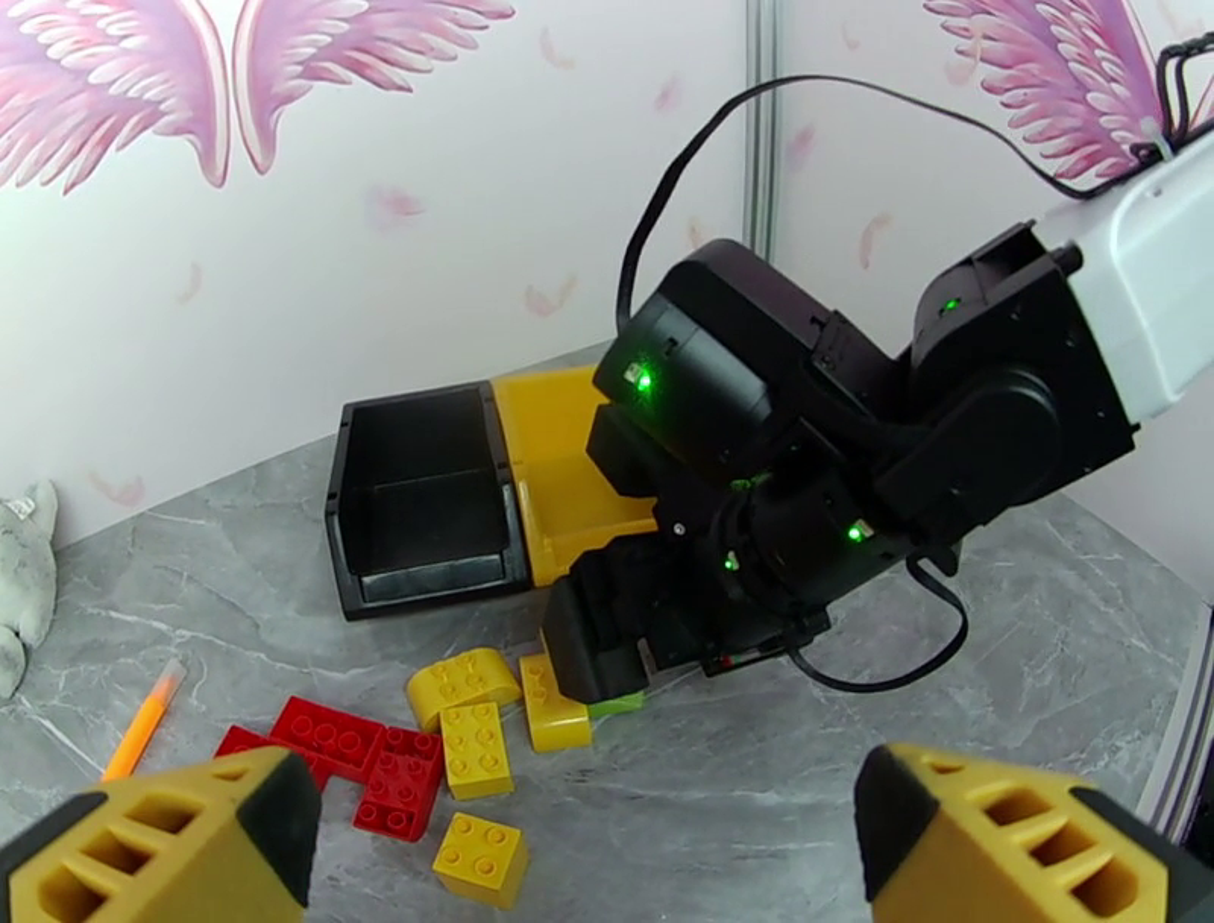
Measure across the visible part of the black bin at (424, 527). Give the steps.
Actual size ≈ 11.8 cm
Opposite edges: (325, 517), (512, 481)
Apparent size = √((512 − 325)² + (517 − 481)²) = 190 px
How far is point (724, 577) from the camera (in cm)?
24.3
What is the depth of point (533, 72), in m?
0.528
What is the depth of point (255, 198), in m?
0.448
